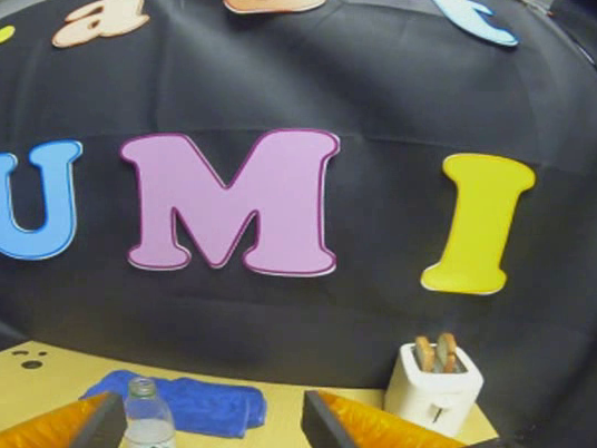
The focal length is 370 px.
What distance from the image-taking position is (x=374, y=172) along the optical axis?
61.8 cm

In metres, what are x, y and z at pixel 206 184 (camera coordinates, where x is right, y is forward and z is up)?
(-0.162, 0.619, 0.083)

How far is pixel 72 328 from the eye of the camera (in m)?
0.636

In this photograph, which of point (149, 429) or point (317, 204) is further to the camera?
point (317, 204)

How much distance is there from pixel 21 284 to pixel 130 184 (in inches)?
14.51

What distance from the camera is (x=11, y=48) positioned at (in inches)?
20.83

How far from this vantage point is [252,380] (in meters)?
0.669

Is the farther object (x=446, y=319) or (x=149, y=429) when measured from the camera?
(x=446, y=319)

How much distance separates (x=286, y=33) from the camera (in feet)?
1.937

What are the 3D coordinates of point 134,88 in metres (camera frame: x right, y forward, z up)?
(-0.298, 0.595, 0.312)

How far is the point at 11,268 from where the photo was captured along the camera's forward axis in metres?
0.582

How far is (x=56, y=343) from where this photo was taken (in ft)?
2.081

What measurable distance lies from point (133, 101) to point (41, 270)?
17.63 inches

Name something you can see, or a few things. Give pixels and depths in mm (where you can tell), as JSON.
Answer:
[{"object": "clear water bottle", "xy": [150, 434]}, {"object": "white toaster", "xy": [434, 386], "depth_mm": 459}]

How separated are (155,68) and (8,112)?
0.344 m

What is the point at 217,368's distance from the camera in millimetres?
665

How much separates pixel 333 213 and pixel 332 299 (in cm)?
17.8
